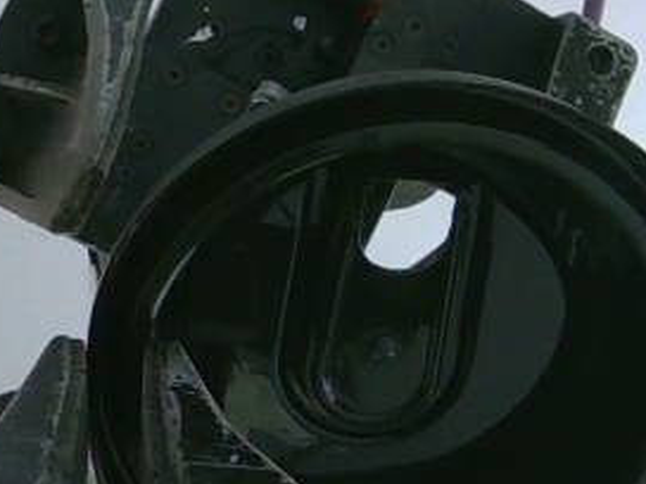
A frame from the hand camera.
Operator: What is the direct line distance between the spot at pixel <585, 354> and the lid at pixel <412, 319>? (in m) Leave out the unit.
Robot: 0.026
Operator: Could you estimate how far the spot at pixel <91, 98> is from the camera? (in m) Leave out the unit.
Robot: 0.177
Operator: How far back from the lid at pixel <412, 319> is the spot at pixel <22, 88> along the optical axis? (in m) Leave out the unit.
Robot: 0.044
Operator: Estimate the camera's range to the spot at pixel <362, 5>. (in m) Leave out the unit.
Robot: 0.264
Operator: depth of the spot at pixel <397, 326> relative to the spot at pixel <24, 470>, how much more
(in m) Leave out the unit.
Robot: 0.072
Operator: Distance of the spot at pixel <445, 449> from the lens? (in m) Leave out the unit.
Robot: 0.169
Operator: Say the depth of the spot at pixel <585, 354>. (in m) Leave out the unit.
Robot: 0.169
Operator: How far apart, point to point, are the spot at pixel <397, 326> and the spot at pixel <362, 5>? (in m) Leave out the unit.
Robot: 0.120
